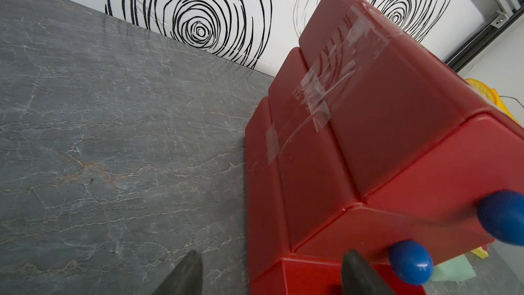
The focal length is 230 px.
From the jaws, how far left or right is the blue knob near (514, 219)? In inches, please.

I'd say 5.4 inches to the right.

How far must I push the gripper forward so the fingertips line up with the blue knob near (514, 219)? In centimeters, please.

About 3.0 centimeters.

